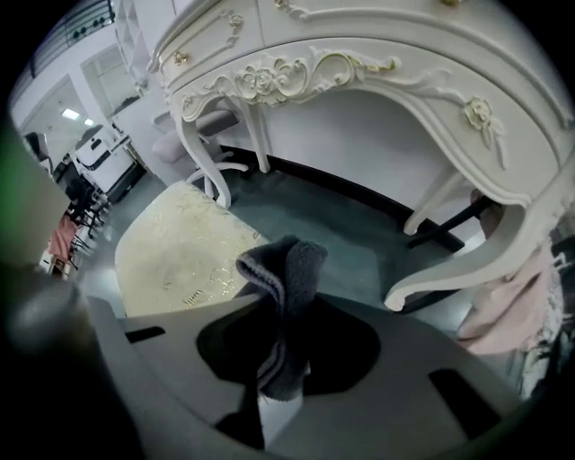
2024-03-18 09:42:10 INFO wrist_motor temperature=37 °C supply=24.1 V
Determine whether the surface at 252,220 or the seat at 180,252 is closer to the camera. Answer in a sentence.

I'd say the seat at 180,252.

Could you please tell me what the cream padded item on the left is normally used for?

Sitting on

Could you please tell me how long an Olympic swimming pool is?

An Olympic swimming pool is 50 metres long.

the depth at the surface at 187,128, in millimeters? Roughly is fine. Tell me briefly.

Around 356 mm.

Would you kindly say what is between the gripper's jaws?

A dark grey cloth

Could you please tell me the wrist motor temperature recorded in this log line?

The wrist motor temperature was recorded as 37 °C.

Looking at this photo, what's the depth of the surface at 164,219, in millimeters? Roughly is fine. Tell me briefly.

182 mm from the camera.

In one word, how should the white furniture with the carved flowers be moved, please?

Carefully

please estimate depth for the surface at 279,290
(in millimeters) Roughly is fine. Tell me briefly.

Roughly 87 mm.

